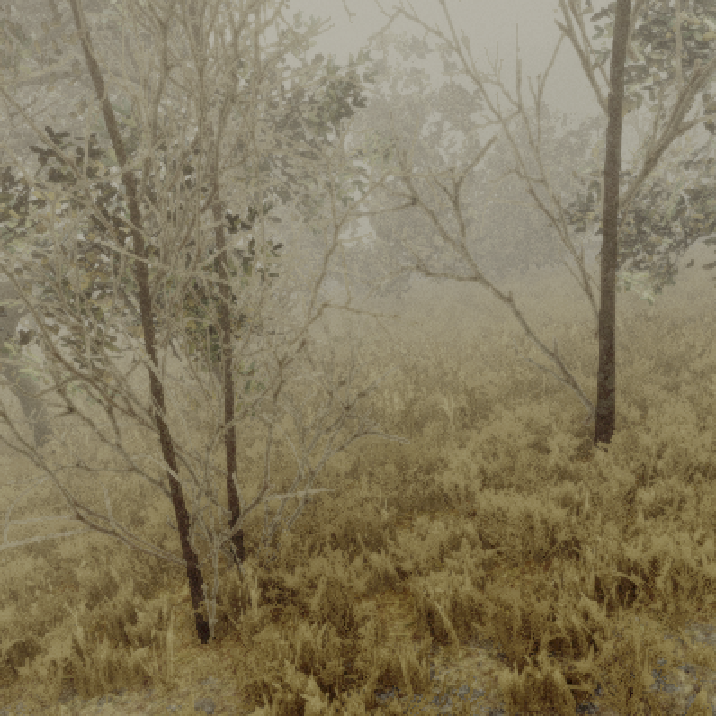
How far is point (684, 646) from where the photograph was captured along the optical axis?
3.42 m

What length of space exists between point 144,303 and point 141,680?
2.69m

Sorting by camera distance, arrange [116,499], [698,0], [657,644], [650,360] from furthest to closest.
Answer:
[650,360] → [698,0] → [116,499] → [657,644]

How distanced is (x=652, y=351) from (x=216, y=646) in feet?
24.5

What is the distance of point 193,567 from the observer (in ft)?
14.6

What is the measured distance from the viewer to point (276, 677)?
331 centimetres

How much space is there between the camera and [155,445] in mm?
7811

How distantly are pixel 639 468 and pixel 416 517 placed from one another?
243cm

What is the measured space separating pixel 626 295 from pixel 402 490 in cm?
1092

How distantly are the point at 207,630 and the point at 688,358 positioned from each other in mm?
7772

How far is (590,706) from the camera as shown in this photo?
10.1 ft

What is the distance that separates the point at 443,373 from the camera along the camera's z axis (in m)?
8.62

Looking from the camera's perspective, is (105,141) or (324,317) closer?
(324,317)

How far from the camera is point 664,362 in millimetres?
8619

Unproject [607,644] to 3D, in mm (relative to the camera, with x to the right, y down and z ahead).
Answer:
(1327, 1527, 2867)

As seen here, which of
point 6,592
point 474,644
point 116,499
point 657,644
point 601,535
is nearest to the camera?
point 657,644

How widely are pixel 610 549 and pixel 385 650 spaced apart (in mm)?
1848

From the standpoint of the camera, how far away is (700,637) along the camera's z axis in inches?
137

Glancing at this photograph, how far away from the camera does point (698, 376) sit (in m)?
7.91

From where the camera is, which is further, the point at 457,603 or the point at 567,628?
the point at 457,603

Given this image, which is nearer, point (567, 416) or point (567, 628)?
point (567, 628)

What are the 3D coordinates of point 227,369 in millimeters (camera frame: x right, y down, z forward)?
(-1110, 119, 5119)

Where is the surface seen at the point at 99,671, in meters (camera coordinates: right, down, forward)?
(-1.68, 2.08, 3.82)
